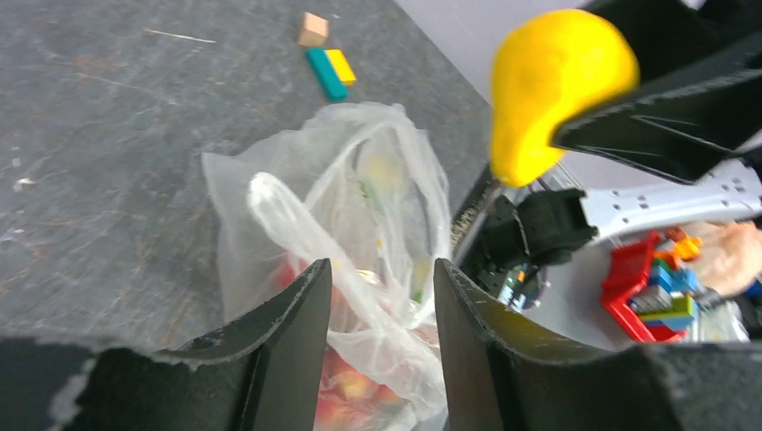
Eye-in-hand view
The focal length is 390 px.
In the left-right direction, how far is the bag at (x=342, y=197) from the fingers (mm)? 34 to the left
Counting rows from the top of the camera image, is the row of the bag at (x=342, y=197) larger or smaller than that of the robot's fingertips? Smaller.
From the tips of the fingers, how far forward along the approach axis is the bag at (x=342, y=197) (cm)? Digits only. 13.5
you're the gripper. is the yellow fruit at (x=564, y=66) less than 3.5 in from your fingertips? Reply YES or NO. NO.
